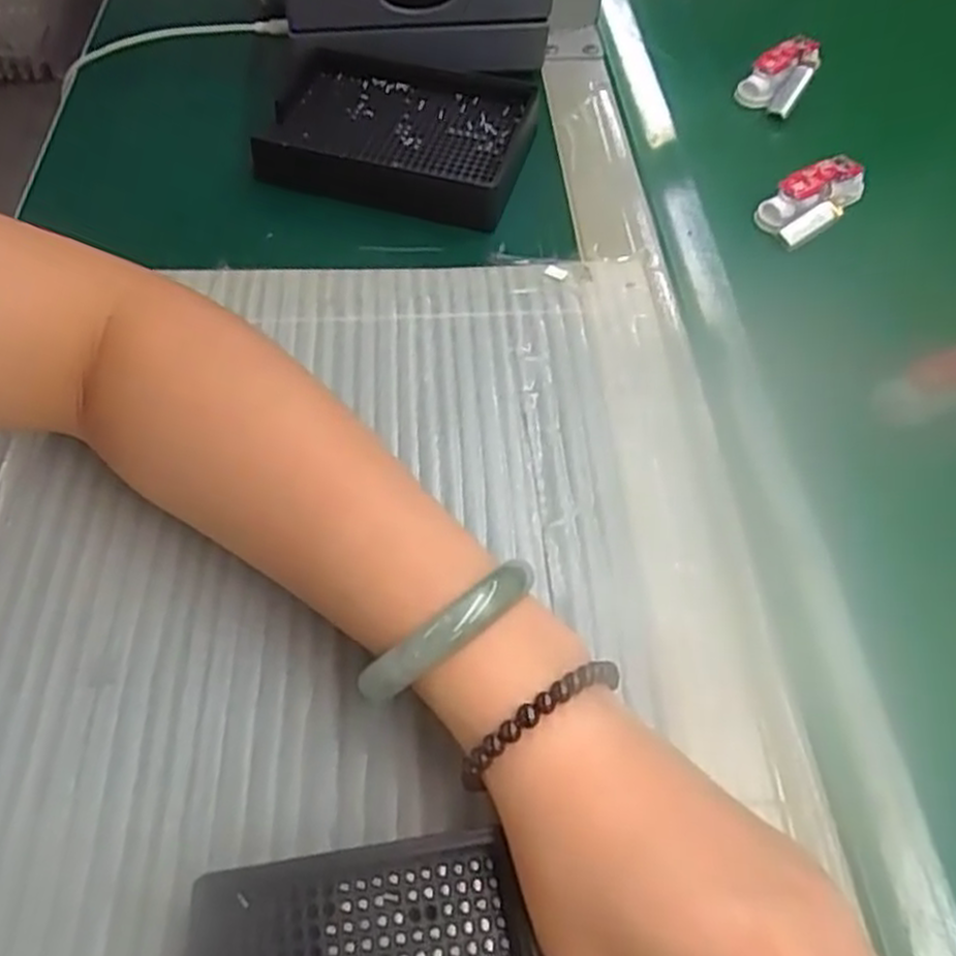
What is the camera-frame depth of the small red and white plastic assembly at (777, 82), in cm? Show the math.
Opposite edges: (802, 35), (755, 110)
Physical size across the line of sight ~ 5.1 cm
Size in pixels = sqrt((802 - 755)**2 + (110 - 35)**2) = 89 px
Focal length ~ 800 px
Distance from the camera = focal length * physical size / size in pixels = 800 * 5.1 / 89 = 45.8 cm
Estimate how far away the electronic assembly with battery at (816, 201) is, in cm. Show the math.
Opposite edges: (766, 232), (859, 163)
Physical size across the line of sight ~ 5.9 cm
Size in pixels = sqrt((859 - 766)**2 + (232 - 163)**2) = 116 px
Distance from the camera = focal length * physical size / size in pixels = 800 * 5.9 / 116 = 40.7 cm
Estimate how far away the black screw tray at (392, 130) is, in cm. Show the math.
Opposite edges: (276, 105), (526, 157)
Physical size across the line of sight ~ 14.3 cm
Size in pixels = sqrt((526 - 276)**2 + (157 - 105)**2) = 255 px
Distance from the camera = focal length * physical size / size in pixels = 800 * 14.3 / 255 = 44.9 cm
